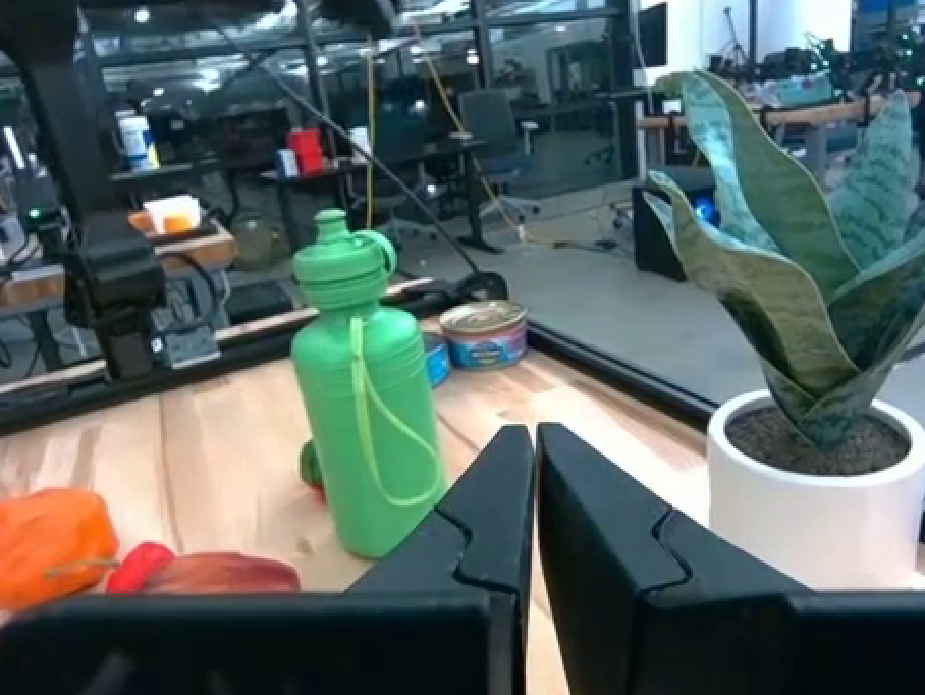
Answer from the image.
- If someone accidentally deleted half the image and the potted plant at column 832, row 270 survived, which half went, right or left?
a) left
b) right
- a) left
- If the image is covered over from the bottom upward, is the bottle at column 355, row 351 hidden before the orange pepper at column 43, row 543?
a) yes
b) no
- b) no
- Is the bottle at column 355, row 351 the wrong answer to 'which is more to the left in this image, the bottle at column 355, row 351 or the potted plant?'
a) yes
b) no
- b) no
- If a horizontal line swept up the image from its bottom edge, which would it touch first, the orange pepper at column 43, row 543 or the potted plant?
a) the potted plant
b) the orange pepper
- b) the orange pepper
